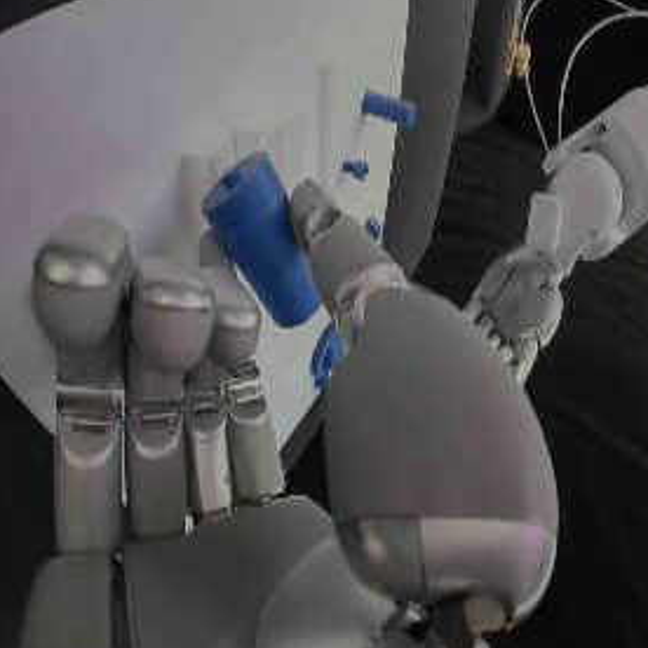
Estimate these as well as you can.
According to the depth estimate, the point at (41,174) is 7.6 centimetres from the camera.
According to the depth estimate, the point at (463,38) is 45.9 centimetres from the camera.
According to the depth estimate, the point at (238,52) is 12.6 centimetres from the camera.
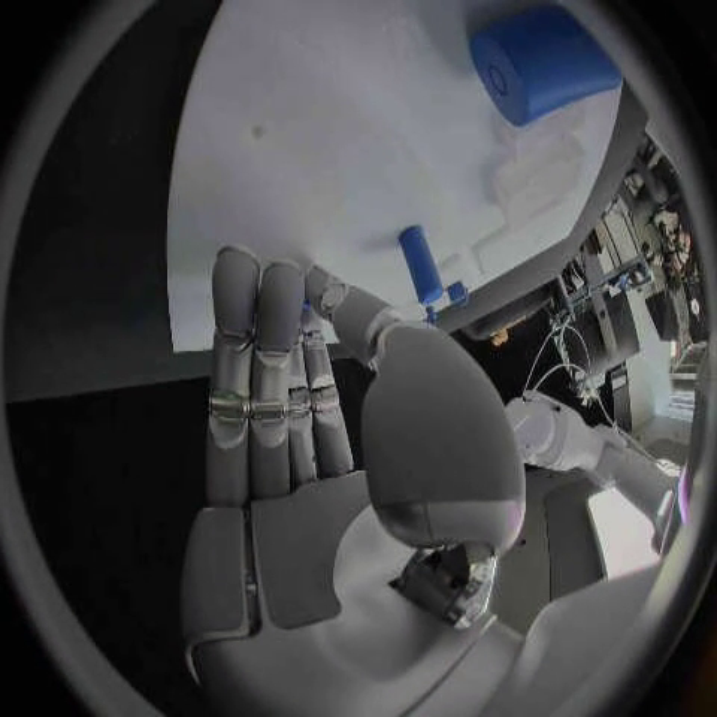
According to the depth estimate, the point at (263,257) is 9.9 centimetres from the camera.
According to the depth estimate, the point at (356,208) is 9.1 centimetres from the camera.
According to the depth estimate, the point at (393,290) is 20.4 centimetres from the camera.
